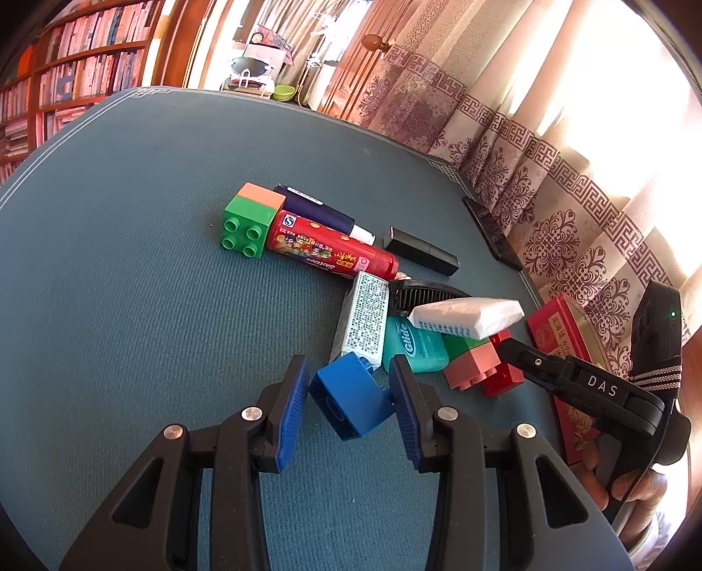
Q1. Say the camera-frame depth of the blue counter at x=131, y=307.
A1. 11.6 centimeters

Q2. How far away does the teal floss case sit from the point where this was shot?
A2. 16.8 centimeters

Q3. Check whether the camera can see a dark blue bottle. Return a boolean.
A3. True

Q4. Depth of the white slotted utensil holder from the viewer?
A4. Not found

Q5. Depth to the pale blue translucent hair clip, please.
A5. Not found

